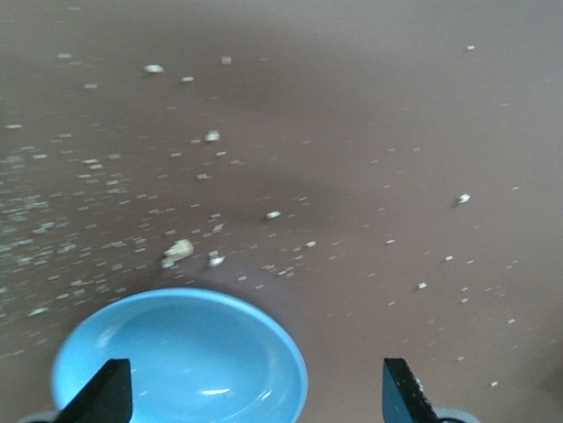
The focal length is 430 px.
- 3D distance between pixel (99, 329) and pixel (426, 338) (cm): 26.8
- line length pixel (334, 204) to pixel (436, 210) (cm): 7.7
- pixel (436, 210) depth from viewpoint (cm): 31.4
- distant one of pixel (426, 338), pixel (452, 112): pixel (426, 338)
